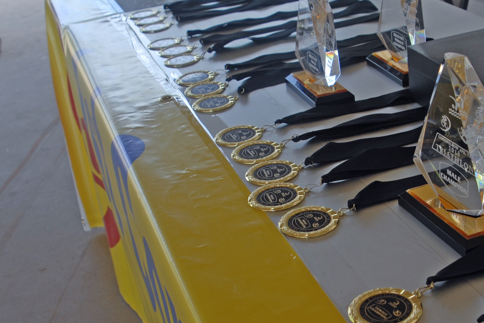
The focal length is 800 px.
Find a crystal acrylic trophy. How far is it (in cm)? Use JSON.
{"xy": [458, 160], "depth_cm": 79.0}
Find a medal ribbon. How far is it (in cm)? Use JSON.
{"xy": [264, 19], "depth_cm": 148.9}
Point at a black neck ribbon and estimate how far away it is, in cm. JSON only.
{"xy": [417, 179], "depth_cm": 89.8}
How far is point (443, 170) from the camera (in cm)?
81.4
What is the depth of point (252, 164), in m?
0.970
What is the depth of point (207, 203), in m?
0.897
